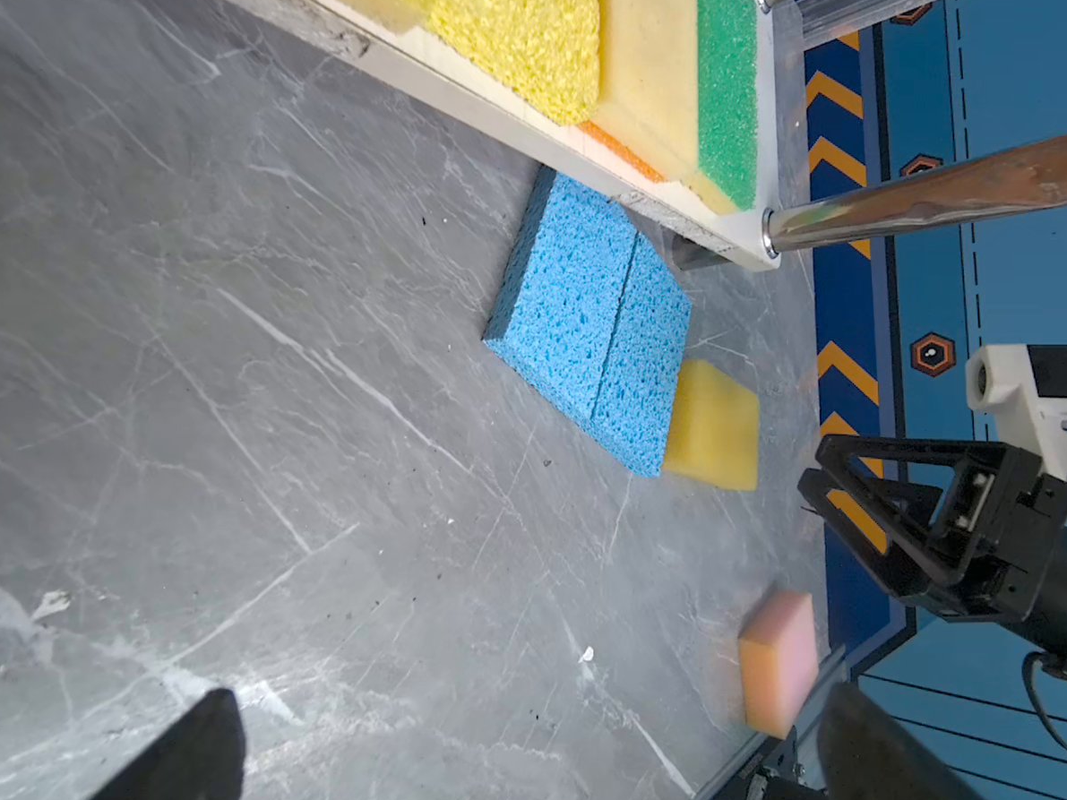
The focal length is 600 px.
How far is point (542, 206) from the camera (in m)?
0.300
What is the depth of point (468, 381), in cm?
27.1
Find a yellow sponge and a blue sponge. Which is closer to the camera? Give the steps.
Yellow sponge: pixel (713, 423), depth ≈ 41.1 cm
Blue sponge: pixel (636, 393), depth ≈ 35.4 cm
Comparison: 35.4 < 41.1
Closer: blue sponge
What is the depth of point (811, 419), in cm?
66.4
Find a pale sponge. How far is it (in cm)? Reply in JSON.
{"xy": [779, 640], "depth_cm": 48.2}
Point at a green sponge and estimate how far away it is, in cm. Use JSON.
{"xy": [726, 184], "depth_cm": 29.9}
